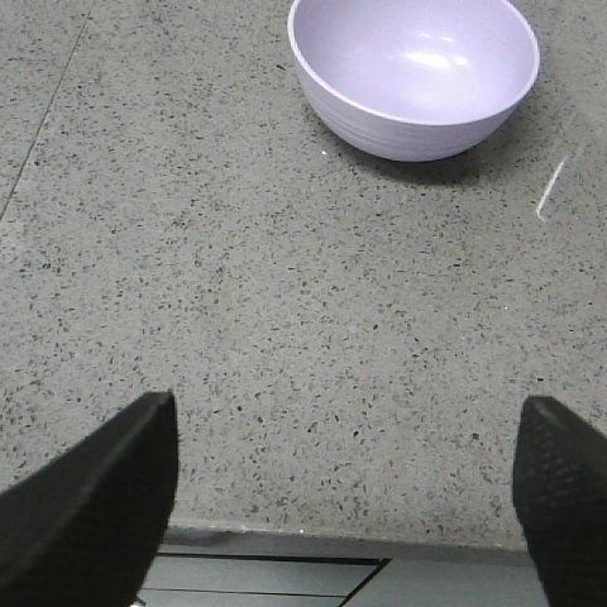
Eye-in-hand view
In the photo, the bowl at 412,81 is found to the right of the gripper.
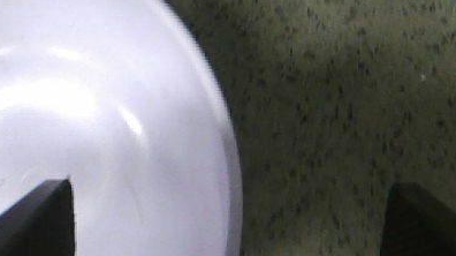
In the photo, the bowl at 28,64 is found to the left of the gripper.
